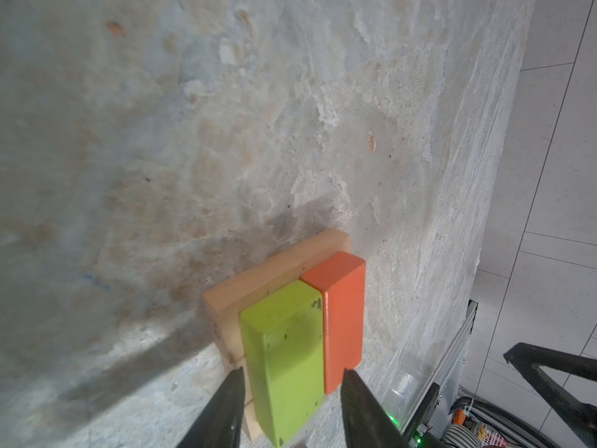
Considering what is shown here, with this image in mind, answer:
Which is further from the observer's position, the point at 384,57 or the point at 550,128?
the point at 550,128

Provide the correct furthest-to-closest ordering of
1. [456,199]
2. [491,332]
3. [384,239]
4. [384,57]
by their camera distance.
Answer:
1. [491,332]
2. [456,199]
3. [384,239]
4. [384,57]

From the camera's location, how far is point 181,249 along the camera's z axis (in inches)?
3.38

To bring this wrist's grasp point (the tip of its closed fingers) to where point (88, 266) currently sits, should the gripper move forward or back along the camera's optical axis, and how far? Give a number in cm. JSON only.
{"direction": "back", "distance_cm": 2.2}

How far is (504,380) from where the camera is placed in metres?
0.580

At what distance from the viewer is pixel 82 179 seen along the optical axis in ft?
0.212

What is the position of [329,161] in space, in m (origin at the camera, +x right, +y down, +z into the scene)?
(0.015, -0.029, 0.128)

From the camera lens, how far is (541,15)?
14.21 inches

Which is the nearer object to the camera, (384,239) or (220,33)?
(220,33)

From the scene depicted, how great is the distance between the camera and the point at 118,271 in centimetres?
7.4

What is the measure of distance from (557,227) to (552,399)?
1.257ft

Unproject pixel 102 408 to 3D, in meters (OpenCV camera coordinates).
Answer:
(-0.065, 0.057, 0.078)

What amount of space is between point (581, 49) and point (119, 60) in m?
0.529

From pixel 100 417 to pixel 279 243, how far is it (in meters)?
0.085

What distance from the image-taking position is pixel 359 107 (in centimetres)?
13.5

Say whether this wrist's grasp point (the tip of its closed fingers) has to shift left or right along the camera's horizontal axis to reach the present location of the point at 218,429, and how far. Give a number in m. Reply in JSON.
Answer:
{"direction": "left", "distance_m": 0.018}

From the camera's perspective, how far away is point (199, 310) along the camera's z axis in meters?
0.095

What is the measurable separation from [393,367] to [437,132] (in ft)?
0.741

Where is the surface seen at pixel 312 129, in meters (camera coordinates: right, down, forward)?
(0.006, -0.039, 0.116)

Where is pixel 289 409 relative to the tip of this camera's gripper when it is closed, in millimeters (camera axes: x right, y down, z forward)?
(-1, 16, 9)

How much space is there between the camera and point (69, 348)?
0.069 metres

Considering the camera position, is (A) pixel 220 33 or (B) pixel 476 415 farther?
(B) pixel 476 415

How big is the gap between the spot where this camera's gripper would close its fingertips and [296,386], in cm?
1.1

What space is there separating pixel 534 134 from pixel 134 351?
0.557 m

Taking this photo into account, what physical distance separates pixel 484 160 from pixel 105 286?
1.321 feet

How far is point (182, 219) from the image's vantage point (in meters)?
0.084

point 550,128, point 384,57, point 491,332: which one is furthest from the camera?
point 491,332
